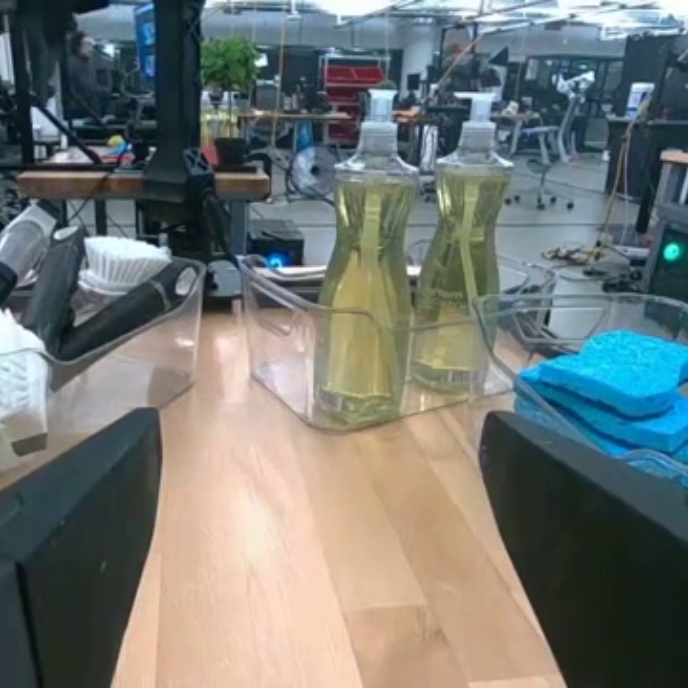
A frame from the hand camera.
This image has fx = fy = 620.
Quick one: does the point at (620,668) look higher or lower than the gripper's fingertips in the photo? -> In the photo, the point at (620,668) appears lower than the gripper's fingertips.
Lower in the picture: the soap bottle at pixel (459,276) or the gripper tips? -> The gripper tips are lower in the picture.
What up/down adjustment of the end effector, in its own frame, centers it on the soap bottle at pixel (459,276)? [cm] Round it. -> The gripper's vertical error to the soap bottle at pixel (459,276), expressed in its own frame, is 7 cm down.
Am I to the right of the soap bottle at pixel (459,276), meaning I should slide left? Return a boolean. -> False
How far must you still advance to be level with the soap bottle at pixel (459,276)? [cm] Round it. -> The soap bottle at pixel (459,276) is 41 cm ahead.
